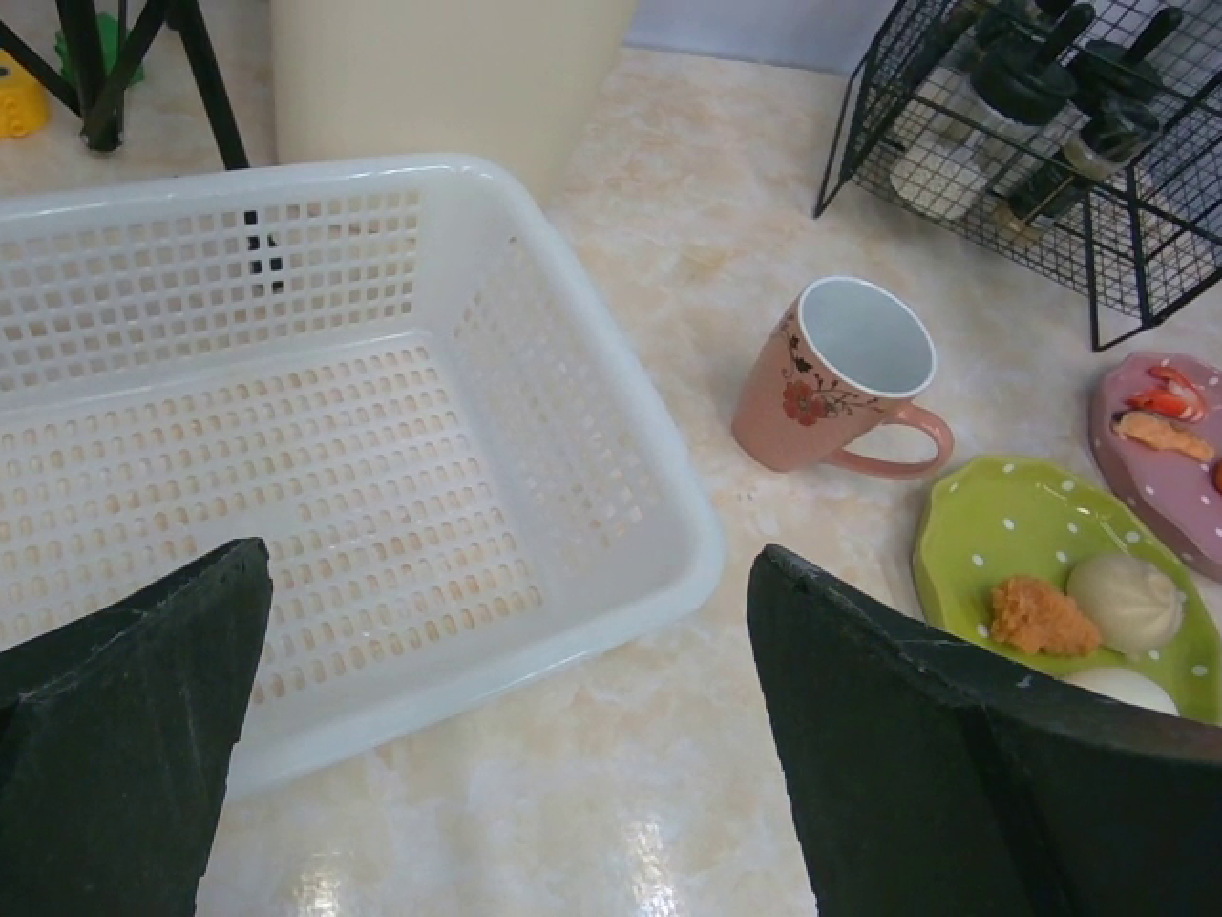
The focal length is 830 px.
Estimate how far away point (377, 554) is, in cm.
41.4
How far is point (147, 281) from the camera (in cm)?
38.8
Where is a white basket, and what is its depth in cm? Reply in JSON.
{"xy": [33, 392], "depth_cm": 40.2}
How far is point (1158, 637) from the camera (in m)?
0.463
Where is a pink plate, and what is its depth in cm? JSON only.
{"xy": [1221, 539], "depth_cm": 55.2}
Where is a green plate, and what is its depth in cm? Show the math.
Position in the image: (1018, 516)
Edge pixels: (925, 515), (1221, 642)
Size in the image = √((1221 - 925)² + (642 - 515)²) = 322 px
Physical size ≈ 19.1 cm
Distance from the camera = focal length · physical size / size in the image = 830 · 19.1 / 322 = 49.2 cm
